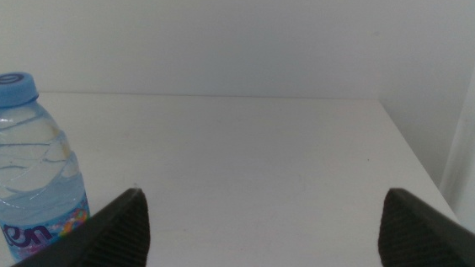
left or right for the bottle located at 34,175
left

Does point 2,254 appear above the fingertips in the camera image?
no

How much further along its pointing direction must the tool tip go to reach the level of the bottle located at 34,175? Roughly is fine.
14cm

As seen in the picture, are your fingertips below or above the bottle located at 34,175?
below

